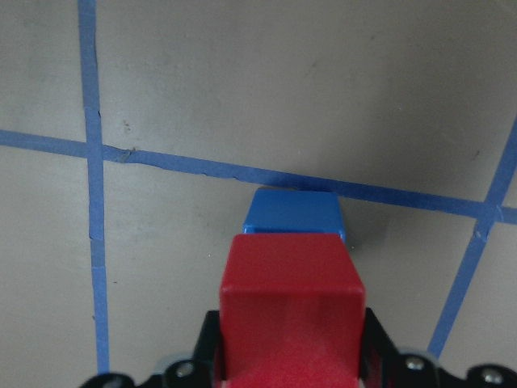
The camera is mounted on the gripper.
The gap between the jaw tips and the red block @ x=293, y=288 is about 1.5 in.
